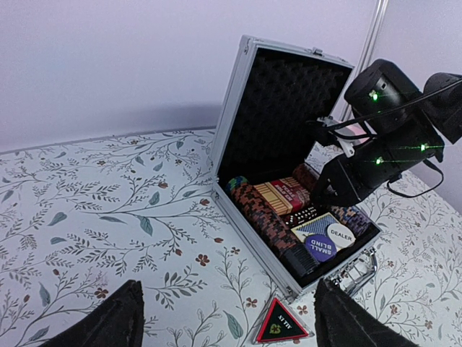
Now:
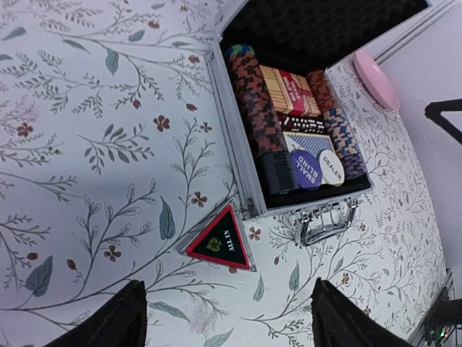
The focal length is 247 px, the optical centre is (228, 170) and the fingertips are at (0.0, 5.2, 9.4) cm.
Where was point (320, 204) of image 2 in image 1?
[343, 266]
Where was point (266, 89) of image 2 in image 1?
[266, 203]
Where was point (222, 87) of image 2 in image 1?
[234, 216]
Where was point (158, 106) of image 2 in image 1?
[194, 248]
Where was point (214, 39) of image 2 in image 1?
[213, 180]
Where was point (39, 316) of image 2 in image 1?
out of view
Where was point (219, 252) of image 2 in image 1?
[280, 333]
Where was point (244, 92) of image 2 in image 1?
[252, 214]
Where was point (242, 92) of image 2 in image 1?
[250, 215]
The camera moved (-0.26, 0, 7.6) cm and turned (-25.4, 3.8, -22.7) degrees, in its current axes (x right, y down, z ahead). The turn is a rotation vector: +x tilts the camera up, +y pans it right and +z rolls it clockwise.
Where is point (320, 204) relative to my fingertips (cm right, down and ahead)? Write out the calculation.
Match in image 1: (343, 266)
Lens distortion: too large to triangulate
Estimated depth ≈ 24.0 cm
Right of the camera ≈ 9.5 cm
Down from the camera ≈ 3.6 cm
From the fingertips = (right, down, depth) - fingertips = (9.5, 3.6, 24.0) - (0.0, 5.2, 9.4) = (9.5, -1.6, 14.6) cm
Between the fingers? no
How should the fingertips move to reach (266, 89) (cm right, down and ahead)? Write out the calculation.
Match in image 1: (266, 203)
Lens distortion: too large to triangulate
Estimated depth ≈ 24.6 cm
Right of the camera ≈ 4.0 cm
Down from the camera ≈ -8.4 cm
From the fingertips = (right, down, depth) - fingertips = (4.0, -8.4, 24.6) - (0.0, 5.2, 9.4) = (4.0, -13.6, 15.2) cm
Between the fingers? no
